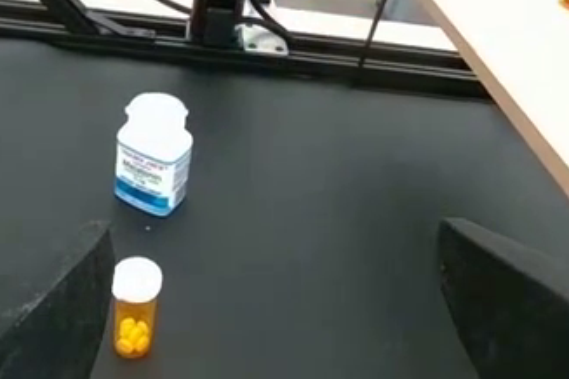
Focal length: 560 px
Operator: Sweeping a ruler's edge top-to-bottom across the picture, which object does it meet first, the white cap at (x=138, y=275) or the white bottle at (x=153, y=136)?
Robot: the white bottle
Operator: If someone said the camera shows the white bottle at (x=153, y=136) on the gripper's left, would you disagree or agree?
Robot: agree
